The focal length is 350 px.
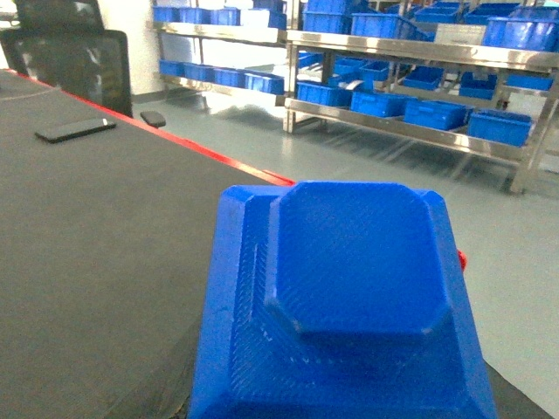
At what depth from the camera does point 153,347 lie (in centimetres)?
33.1

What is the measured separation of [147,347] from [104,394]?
0.05m

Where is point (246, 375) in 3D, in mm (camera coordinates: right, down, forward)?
(-7, 27, 60)

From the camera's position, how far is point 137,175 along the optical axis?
26.46 inches

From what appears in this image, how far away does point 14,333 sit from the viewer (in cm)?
33.8

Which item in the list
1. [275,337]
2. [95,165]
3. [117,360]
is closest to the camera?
[275,337]

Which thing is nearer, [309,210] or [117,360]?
[309,210]

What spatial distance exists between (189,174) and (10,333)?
40.6 cm

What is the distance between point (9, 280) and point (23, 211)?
0.18m

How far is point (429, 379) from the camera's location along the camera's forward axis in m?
0.06

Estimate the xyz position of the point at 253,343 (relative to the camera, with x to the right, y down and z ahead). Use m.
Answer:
(-0.006, 0.022, 0.062)

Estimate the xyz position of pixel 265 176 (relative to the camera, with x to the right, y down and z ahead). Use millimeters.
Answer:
(-43, -81, 691)

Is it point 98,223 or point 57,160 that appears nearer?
point 98,223

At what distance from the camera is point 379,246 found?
6.5 centimetres

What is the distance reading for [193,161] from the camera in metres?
0.74

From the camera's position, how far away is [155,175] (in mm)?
675

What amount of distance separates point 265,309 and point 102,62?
1.95 m

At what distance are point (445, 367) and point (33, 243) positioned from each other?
547 mm

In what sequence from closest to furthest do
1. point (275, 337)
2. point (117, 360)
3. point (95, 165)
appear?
point (275, 337) → point (117, 360) → point (95, 165)

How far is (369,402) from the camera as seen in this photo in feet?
0.20

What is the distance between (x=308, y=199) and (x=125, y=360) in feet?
1.05

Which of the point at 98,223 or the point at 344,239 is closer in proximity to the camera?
the point at 344,239

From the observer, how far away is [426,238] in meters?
0.07
